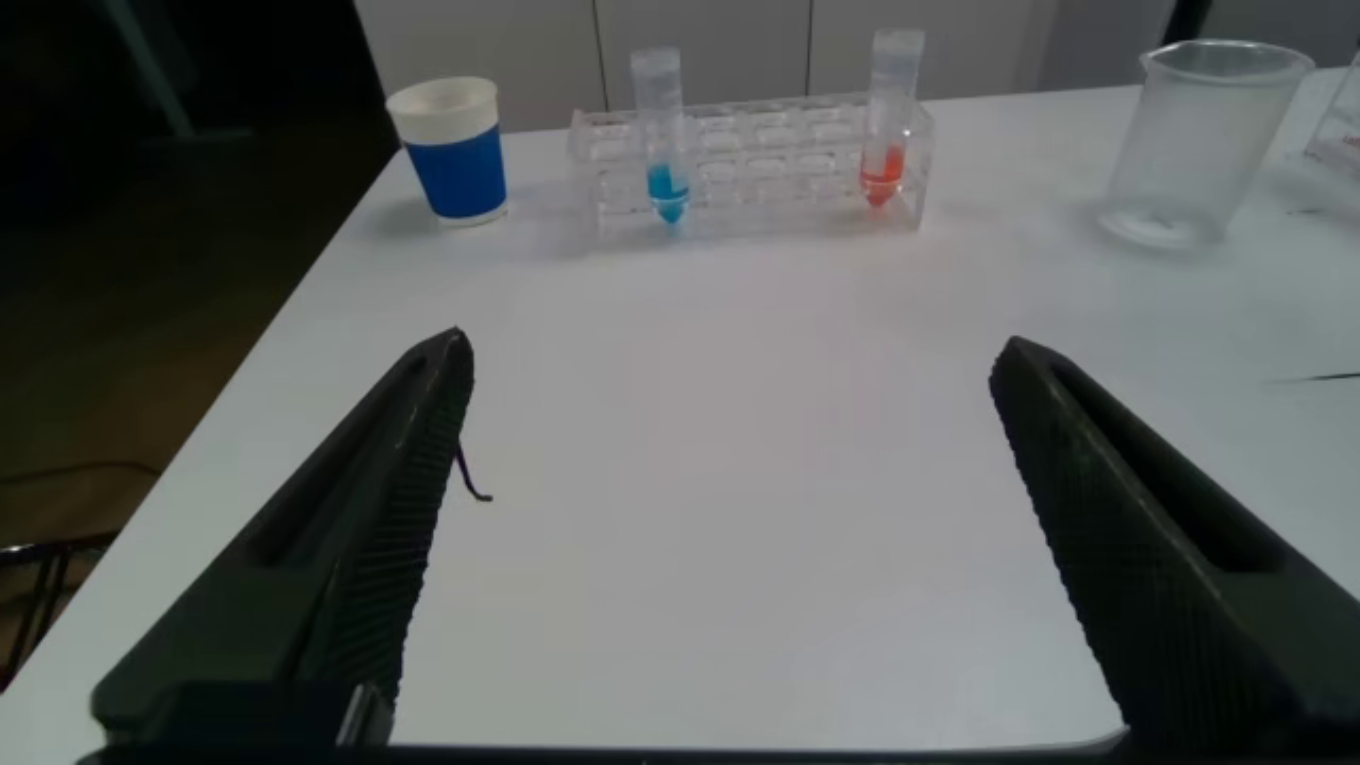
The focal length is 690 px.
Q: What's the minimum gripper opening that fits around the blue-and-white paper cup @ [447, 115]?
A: 0.063 meters, roughly.
